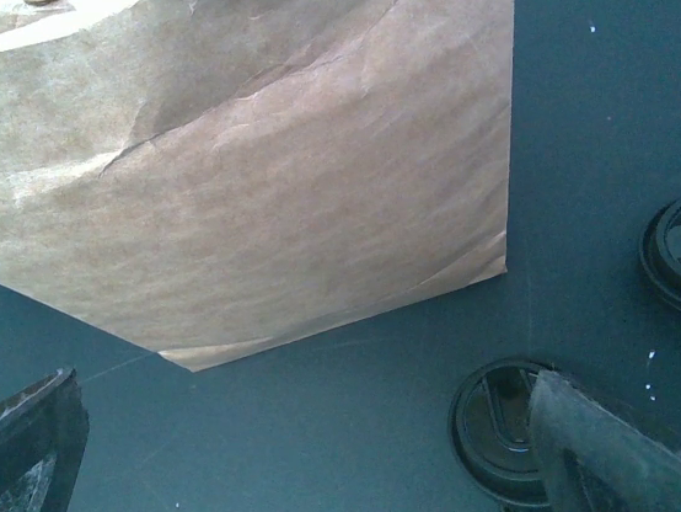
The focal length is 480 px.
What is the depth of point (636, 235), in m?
0.340
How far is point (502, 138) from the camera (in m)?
0.232
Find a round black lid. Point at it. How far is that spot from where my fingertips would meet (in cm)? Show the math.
Where the fingertips would meet: pixel (307, 398), depth ≈ 9.6 cm
Round black lid: pixel (665, 244), depth ≈ 29.6 cm
Ahead = object depth - fingertip depth = 29.6 - 9.6 = 20.0 cm
Right of the fingertips ≈ 22.9 cm
Down from the fingertips ≈ -2.5 cm
Total distance = √(ahead² + right² + down²) = √(20.0² + 22.9² + (-2.5)²) = 30.5 cm
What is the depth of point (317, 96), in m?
0.168
